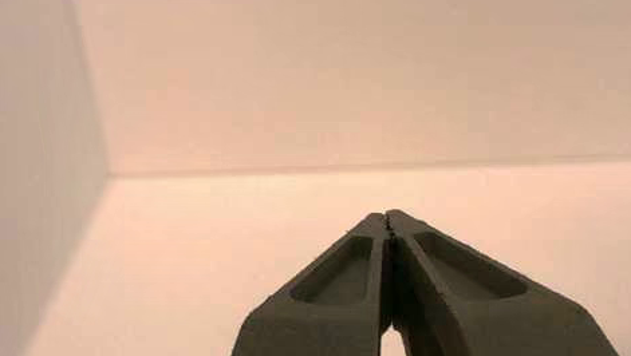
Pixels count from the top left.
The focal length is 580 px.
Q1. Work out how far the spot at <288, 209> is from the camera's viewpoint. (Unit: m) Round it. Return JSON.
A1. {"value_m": 0.66}

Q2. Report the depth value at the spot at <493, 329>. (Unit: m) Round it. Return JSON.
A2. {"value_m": 0.08}

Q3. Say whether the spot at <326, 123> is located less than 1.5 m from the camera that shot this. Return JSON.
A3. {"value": true}

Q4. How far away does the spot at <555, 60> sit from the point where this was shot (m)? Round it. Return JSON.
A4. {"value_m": 0.63}

